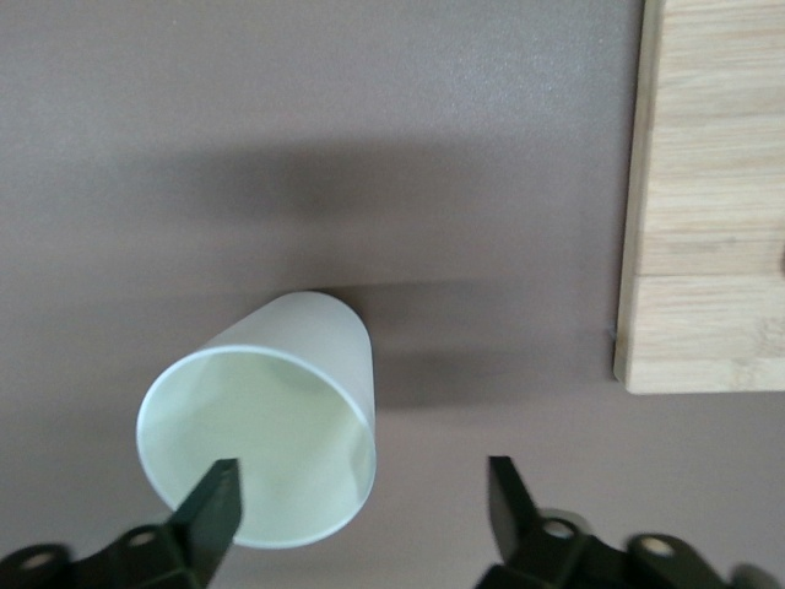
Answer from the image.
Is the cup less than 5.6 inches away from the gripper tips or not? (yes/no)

yes

